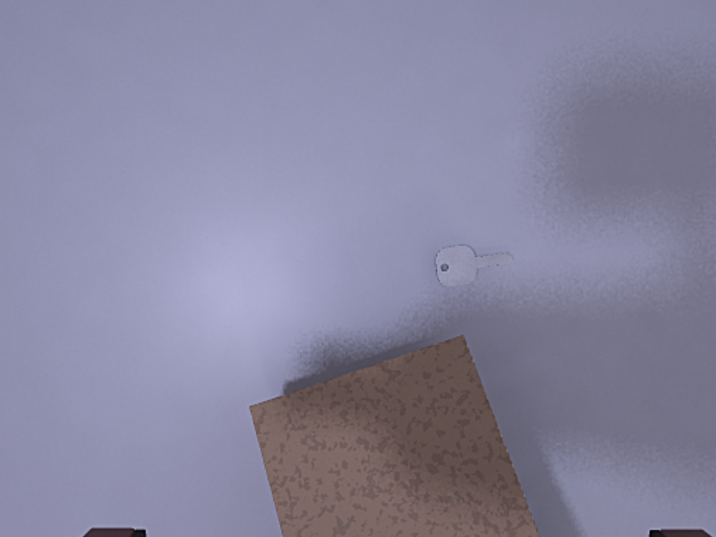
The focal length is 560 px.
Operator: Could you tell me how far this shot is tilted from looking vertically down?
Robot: about 1 degree
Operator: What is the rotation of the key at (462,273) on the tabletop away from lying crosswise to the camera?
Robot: about 8 degrees
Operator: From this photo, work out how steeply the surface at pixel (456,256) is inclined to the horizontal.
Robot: about 0 degrees
